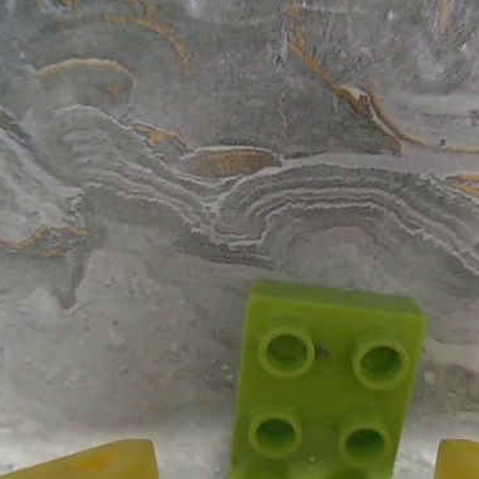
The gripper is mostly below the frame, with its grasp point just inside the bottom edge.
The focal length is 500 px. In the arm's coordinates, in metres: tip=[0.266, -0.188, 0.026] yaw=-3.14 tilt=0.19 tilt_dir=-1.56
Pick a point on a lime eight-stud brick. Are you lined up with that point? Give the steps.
Lime eight-stud brick: pixel (320, 452)
Spot straight below the gripper: (295, 459)
Offset right in the picture ≈ 0.005 m
Offset up in the picture ≈ 0.001 m
Picture right, in the arm's axes = (cos(yaw), sin(yaw)) = (cos(-3.14), sin(-3.14)) = (-1.000, -0.002)
Picture up, in the arm's axes = (-sin(yaw), cos(yaw)) = (0.002, -1.000)
Move = offset right * picture right + offset up * picture up = 0.005 * (-1.000, -0.002) + 0.001 * (0.002, -1.000) = (-0.005, -0.001) m
New position = tip + move = (0.266, -0.188) + (-0.005, -0.001) = (0.261, -0.189) m
Length of the move = sqrt((-0.005)^2 + (-0.001)^2) = 0.005 m
Lined up (within 0.02 m)? 0.005 < 0.02, so yes
